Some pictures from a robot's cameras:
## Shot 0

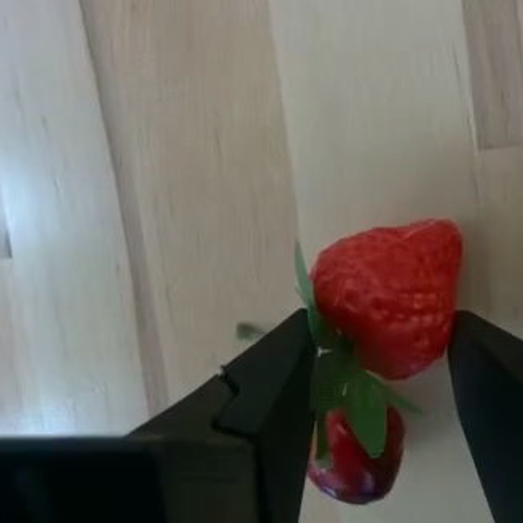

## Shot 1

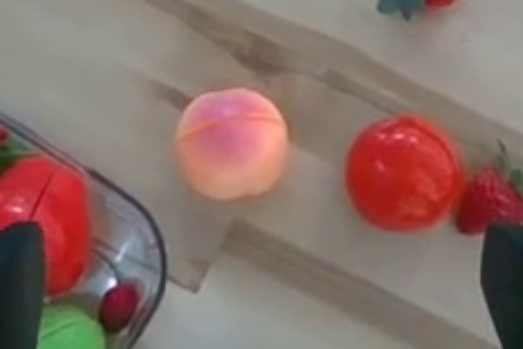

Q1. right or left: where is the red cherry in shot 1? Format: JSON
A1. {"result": "left"}

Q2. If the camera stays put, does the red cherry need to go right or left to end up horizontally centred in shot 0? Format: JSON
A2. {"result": "left"}

